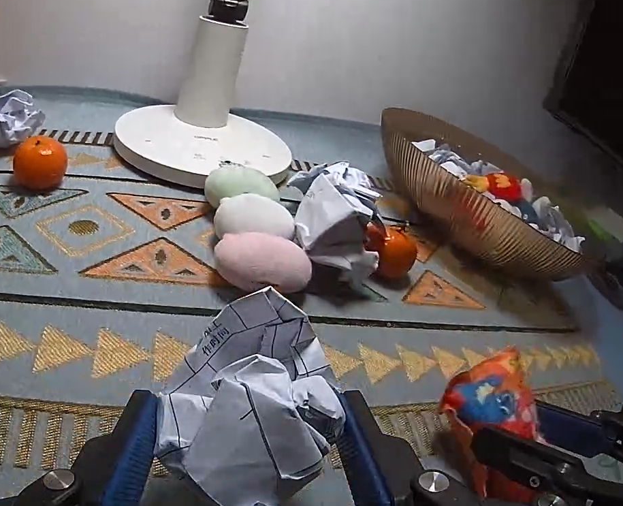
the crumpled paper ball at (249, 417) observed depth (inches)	3.5
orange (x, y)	(395, 253)
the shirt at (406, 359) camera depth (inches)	Can't see any shirt.
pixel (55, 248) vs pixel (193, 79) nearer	pixel (55, 248)
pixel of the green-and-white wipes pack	No green-and-white wipes pack in this image.
